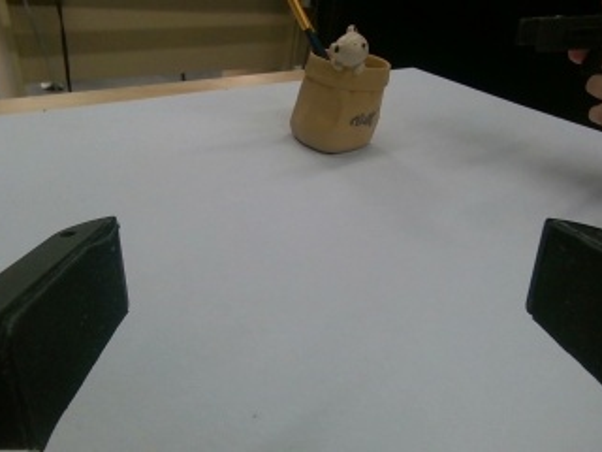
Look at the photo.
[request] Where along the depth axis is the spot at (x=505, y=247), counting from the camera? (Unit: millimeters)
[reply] 293
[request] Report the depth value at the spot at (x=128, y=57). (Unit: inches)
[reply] 59.4
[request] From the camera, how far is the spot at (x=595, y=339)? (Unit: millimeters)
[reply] 82
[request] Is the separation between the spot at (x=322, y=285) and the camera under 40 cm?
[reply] Yes
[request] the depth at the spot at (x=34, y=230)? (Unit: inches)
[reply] 8.9
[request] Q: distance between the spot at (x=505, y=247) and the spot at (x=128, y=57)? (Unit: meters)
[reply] 1.593
